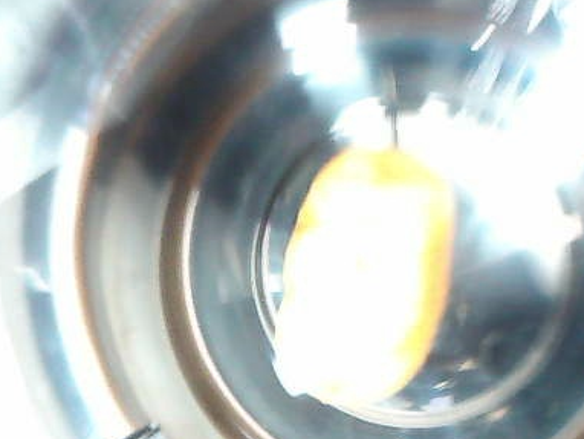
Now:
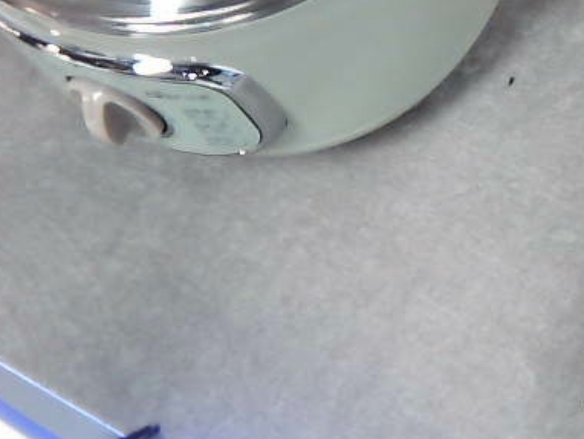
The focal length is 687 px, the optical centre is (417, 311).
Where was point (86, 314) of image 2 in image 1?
out of view
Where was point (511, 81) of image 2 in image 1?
out of view
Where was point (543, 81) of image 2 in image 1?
out of view
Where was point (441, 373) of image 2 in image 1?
out of view
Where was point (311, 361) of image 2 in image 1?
out of view
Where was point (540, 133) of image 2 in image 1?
out of view
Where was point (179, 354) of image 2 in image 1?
out of view
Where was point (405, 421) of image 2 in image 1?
out of view
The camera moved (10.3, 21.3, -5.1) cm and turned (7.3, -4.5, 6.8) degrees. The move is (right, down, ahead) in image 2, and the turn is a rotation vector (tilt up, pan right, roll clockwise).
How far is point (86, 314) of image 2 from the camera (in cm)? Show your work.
Same point in image 1: out of view, so can't triangulate
Depth ≈ 36.9 cm
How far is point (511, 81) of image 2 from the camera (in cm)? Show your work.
Same point in image 1: out of view, so can't triangulate
Depth ≈ 36.2 cm
